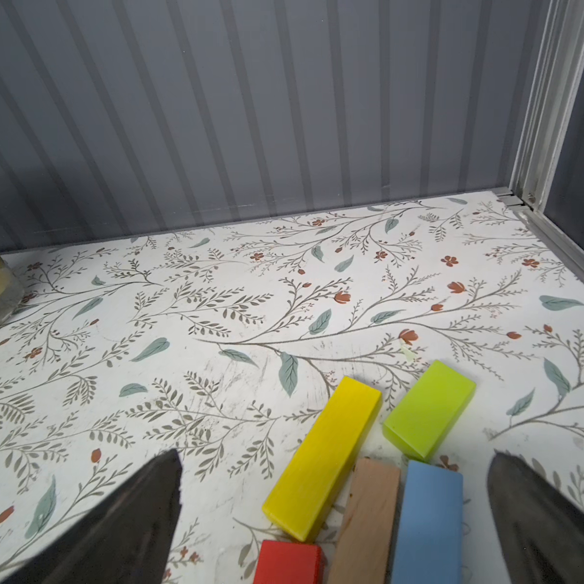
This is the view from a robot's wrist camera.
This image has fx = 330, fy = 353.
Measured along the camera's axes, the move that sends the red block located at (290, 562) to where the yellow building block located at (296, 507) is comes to 0.0 centimetres right, 1.2 centimetres up and 1.9 centimetres forward.
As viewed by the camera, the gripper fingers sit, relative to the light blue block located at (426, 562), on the left.
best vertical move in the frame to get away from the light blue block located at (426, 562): up
